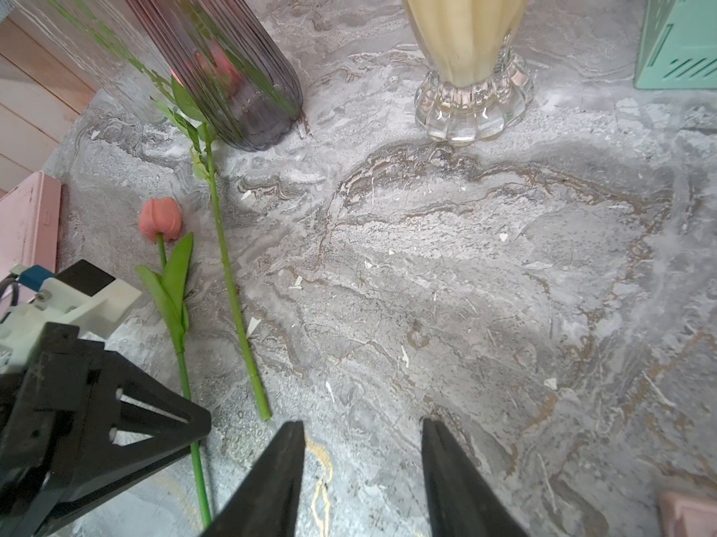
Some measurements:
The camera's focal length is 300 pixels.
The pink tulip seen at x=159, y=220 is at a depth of 299mm.
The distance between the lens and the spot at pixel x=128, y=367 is 181mm.
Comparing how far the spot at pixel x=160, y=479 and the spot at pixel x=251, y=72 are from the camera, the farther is the spot at pixel x=251, y=72.
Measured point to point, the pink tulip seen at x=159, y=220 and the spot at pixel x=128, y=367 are 165mm apart.
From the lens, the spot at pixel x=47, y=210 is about 417mm away.
